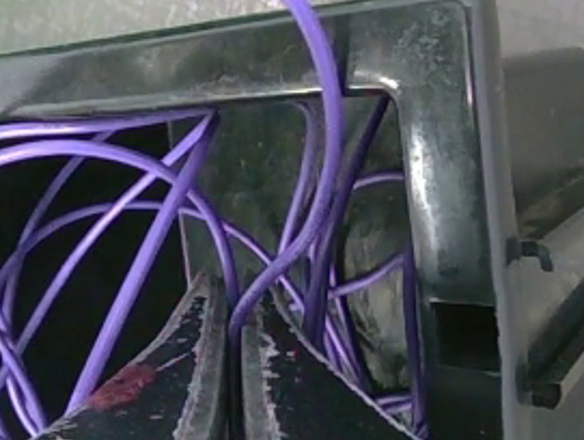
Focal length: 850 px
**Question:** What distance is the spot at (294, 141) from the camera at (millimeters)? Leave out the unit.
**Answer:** 182

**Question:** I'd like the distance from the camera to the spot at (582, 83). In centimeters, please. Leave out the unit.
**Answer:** 14.0

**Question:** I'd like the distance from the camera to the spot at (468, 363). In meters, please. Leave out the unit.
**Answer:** 0.083

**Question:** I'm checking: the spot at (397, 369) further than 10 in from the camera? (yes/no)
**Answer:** No.

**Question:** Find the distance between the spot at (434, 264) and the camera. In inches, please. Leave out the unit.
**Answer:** 3.4

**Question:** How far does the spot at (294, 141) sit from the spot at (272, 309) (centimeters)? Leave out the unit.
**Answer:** 6.6

